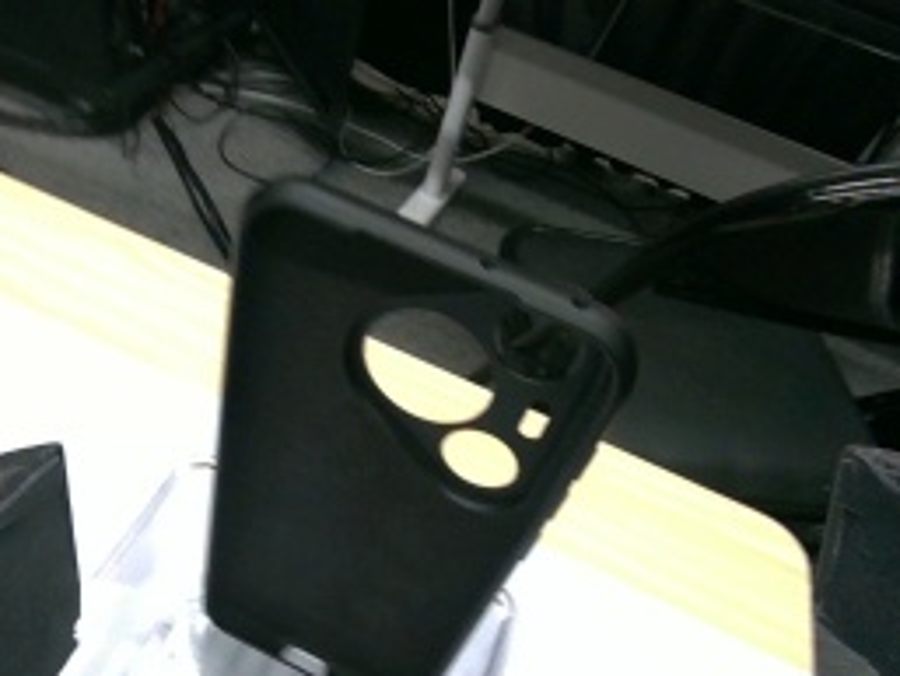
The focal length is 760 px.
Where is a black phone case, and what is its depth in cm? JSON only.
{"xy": [365, 548], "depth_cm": 19.3}
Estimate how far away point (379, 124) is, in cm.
185.9
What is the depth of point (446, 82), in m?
1.71
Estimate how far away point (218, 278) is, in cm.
40.7
